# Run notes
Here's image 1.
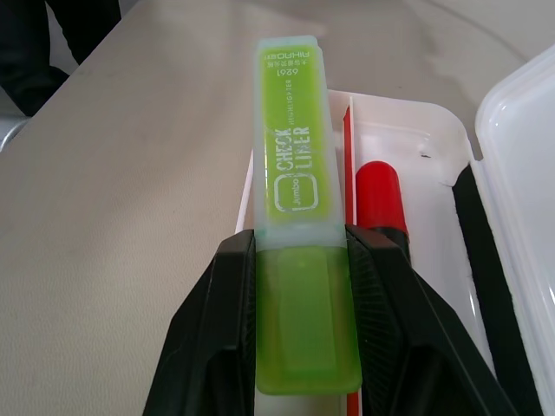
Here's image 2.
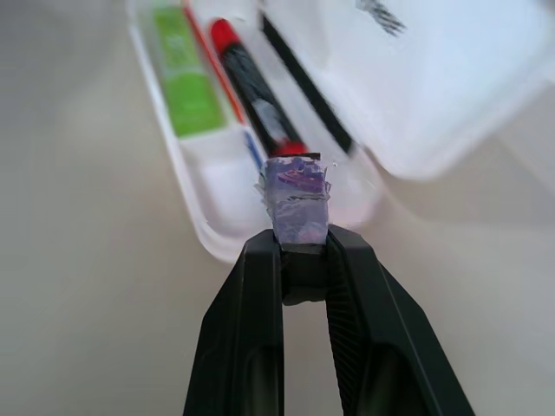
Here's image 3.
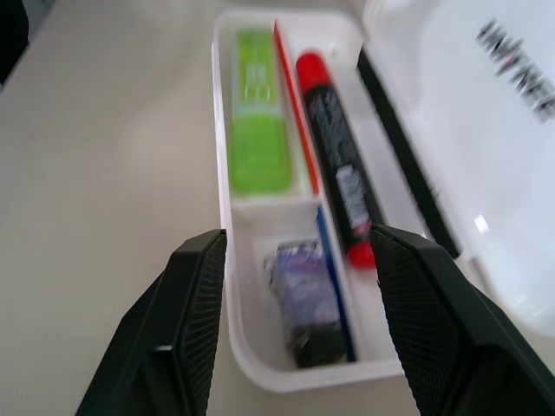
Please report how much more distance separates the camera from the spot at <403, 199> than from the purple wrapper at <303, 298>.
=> Approx. 4.4 centimetres.
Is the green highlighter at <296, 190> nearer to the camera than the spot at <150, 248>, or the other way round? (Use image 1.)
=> The green highlighter at <296, 190>.
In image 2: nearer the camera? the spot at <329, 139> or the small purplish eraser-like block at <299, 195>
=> The small purplish eraser-like block at <299, 195>.
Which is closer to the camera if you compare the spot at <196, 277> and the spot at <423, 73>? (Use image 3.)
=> The spot at <196, 277>.
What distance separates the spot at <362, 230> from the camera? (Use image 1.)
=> Approx. 9.1 centimetres.
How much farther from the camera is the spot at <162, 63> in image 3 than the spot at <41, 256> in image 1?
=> 8.7 centimetres.
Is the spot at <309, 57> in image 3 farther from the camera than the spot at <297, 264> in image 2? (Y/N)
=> Y.
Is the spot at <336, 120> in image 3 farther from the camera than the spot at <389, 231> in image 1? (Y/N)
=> Y.
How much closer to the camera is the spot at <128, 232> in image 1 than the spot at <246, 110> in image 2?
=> 5.4 centimetres.
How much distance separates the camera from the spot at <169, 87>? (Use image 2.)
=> Approx. 20.3 centimetres.
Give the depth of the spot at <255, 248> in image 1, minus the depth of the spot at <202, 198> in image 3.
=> -8.0 centimetres.
